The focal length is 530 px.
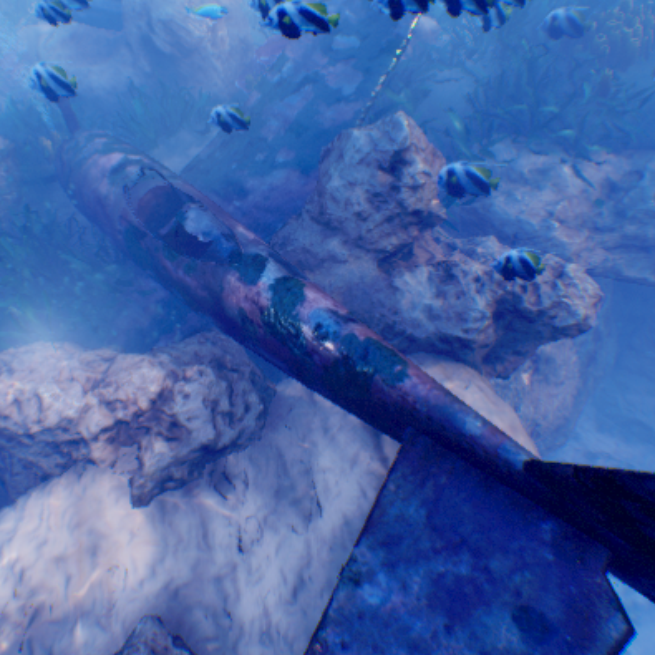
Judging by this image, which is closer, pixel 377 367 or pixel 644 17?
pixel 377 367

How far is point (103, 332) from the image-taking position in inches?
285

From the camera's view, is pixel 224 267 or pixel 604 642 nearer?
pixel 604 642

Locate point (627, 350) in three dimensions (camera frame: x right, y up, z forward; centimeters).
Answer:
(579, -36, 1130)

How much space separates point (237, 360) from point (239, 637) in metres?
2.71

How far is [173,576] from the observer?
16.7ft

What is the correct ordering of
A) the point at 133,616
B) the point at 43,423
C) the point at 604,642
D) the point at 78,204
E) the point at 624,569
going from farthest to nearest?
the point at 78,204 > the point at 43,423 > the point at 133,616 > the point at 624,569 > the point at 604,642

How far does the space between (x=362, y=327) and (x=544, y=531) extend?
1.95m

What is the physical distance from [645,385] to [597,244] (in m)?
4.39

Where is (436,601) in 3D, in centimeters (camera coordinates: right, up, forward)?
(65, -166, 365)

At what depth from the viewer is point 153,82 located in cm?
1069

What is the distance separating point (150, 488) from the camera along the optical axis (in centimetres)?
537

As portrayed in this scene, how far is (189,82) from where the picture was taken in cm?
1055

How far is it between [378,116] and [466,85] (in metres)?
2.62

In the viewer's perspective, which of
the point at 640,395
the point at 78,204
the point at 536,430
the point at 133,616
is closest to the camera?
the point at 133,616

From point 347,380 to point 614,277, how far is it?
620 centimetres

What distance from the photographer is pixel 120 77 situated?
10789mm

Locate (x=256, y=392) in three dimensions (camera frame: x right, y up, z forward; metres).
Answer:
(-0.82, -0.69, 6.00)

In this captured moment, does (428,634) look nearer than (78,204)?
Yes

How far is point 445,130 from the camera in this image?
885 centimetres

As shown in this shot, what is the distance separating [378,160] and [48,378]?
14.1ft

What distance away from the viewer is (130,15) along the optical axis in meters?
10.0

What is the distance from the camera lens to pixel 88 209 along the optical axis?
7667mm
